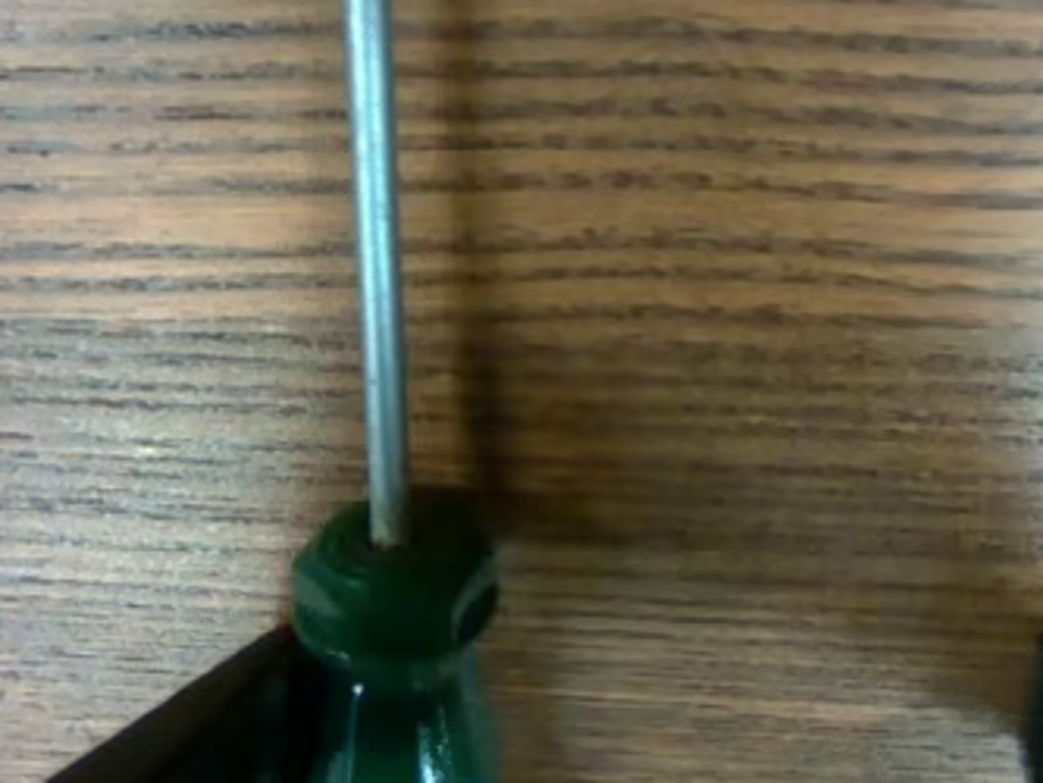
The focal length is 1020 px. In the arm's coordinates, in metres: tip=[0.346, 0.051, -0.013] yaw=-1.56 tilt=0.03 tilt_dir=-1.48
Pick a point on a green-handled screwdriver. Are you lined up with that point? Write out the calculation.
Green-handled screwdriver: pixel (399, 671)
Going straight down, the gripper lands at: (664, 669)
Error right in the picture ≈ -0.022 m
Error up in the picture ≈ 0.010 m
Picture right, in the arm's axes = (cos(yaw), sin(yaw)) = (cos(-1.56), sin(-1.56)) = (0.011, -1.000)
Picture up, in the arm's axes = (-sin(yaw), cos(yaw)) = (1.000, 0.011)
Move = error right * picture right + error up * picture up = -0.022 * (0.011, -1.000) + 0.010 * (1.000, 0.011) = (0.010, 0.022) m
Target = tip + move = (0.346, 0.051) + (0.010, 0.022) = (0.356, 0.073) m
Length of the move = sqrt(0.010^2 + 0.022^2) = 0.024 m
Lined up (within 0.02 m)? 0.024 >= 0.02, so no
